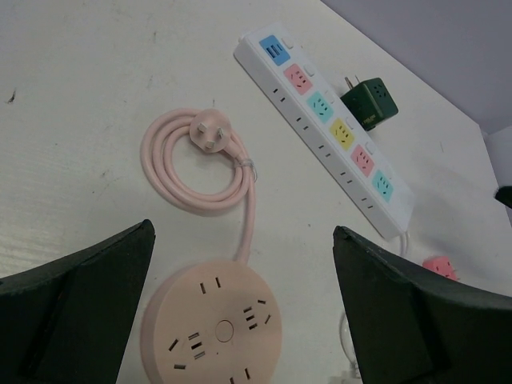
Suppose the dark green cube plug gets nudged to the right in the picture; would it end up more centred?
no
Reading the image line by line, starting at the top like a page of text, which of the dark green cube plug or the pink adapter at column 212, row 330 comes earlier?
the dark green cube plug
Of the pink adapter or the dark green cube plug, which would a left-moving sweep hit last?
the pink adapter
Someone ordered these by distance from the lens, farthest first: the dark green cube plug, then the pink adapter. Is that wrong or correct?
correct
Suppose you list the objects from nearest to farthest relative to the camera. Is the pink adapter listed earlier than the dark green cube plug?
yes
